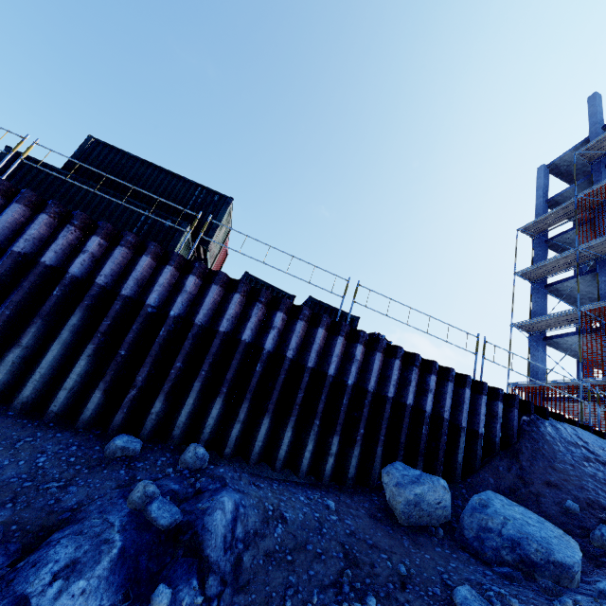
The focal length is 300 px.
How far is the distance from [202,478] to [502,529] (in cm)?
449

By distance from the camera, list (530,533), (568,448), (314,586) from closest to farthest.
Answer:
1. (314,586)
2. (530,533)
3. (568,448)

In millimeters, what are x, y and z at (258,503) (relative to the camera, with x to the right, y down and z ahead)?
(-647, 2881, 4359)

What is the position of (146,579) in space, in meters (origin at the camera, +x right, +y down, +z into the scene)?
(-1.62, 2.85, 3.13)

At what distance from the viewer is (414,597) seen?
339cm

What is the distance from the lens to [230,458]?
18.5 ft

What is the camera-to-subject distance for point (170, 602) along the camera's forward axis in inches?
116

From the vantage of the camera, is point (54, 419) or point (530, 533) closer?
point (530, 533)

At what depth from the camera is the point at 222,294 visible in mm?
6590

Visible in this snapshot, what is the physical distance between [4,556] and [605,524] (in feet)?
28.1

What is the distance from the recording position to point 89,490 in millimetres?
3939

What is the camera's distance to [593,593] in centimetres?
378

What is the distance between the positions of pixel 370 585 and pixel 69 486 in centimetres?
394

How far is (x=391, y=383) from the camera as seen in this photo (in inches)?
273

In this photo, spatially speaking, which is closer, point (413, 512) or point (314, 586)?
point (314, 586)

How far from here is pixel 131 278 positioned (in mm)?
6027

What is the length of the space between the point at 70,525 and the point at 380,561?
3.75m

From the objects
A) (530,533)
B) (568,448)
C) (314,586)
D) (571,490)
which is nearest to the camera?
(314,586)

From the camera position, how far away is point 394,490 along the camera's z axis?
511 centimetres

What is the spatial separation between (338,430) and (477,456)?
3496mm

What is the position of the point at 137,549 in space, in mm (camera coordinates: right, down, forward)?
(-1784, 2663, 3271)

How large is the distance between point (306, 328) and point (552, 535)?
513cm
